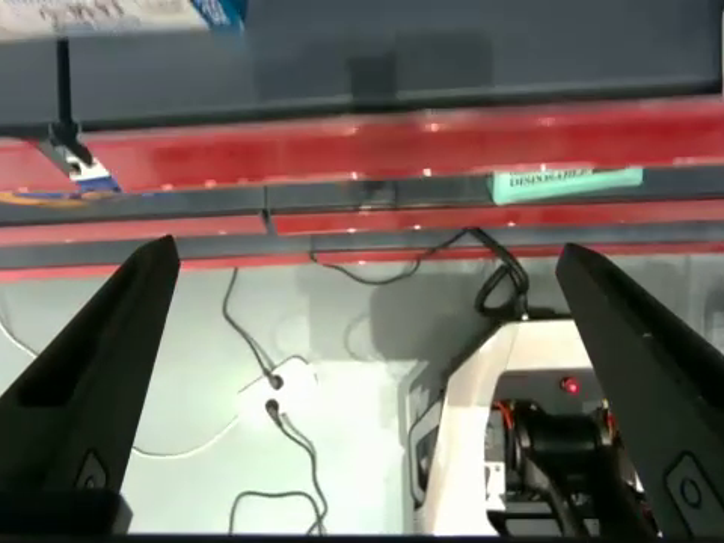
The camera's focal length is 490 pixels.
- Estimate how far from the lens the surface at column 380, row 509 is. Give it in mm. Leave out the unit.
= 1209
- Estimate how far from the lens the surface at column 436, row 255 is. Give it in mm. Leave out the unit.
= 1044
- Estimate how far from the lens the surface at column 334, row 29 is. Give it in mm. Leave out the unit.
= 232
